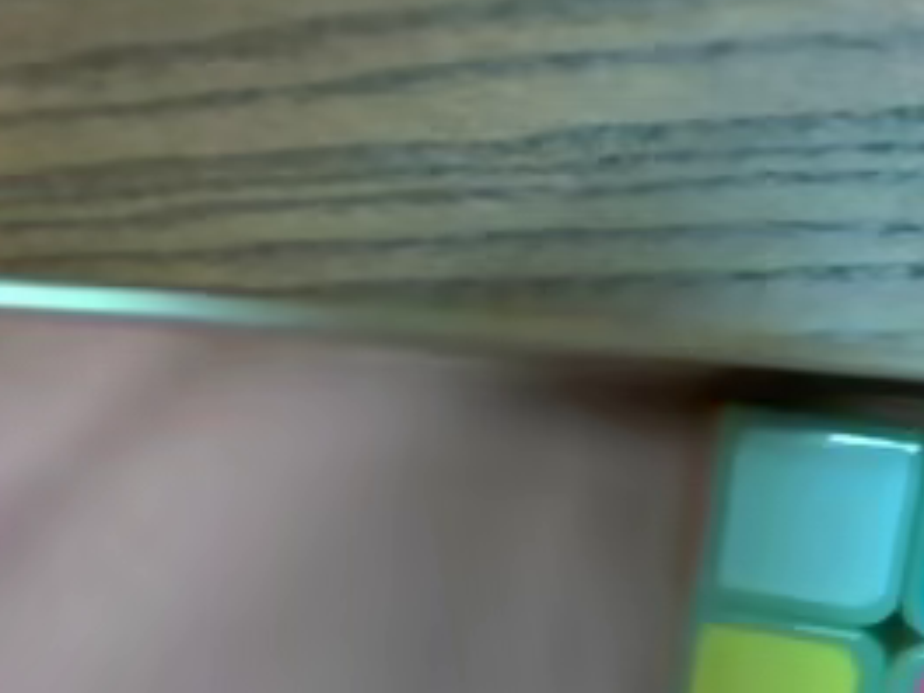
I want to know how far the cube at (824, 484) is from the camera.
10.6 cm
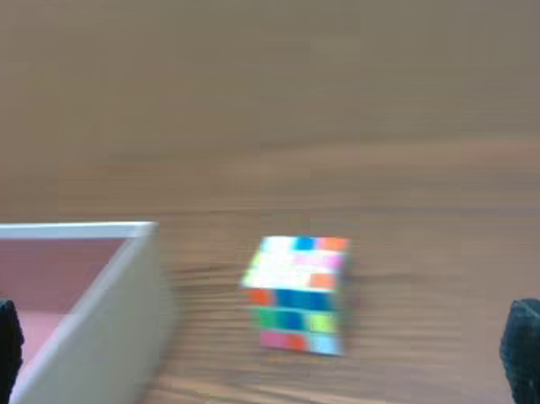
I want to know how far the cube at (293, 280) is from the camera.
33.3 cm
